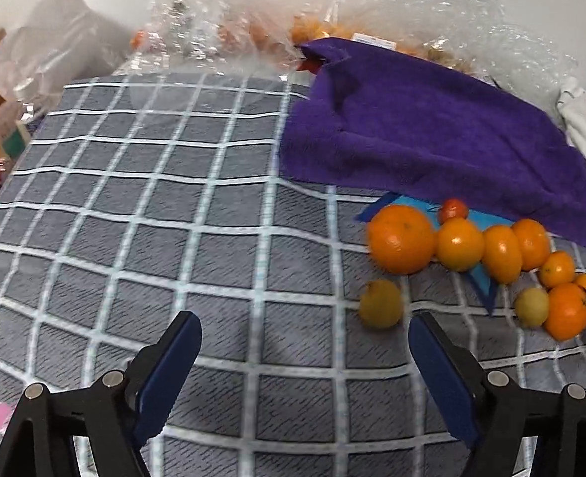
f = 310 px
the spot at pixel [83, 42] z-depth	305 millimetres
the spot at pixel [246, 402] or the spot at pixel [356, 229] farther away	the spot at pixel [356, 229]
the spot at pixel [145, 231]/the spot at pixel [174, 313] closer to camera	the spot at pixel [174, 313]
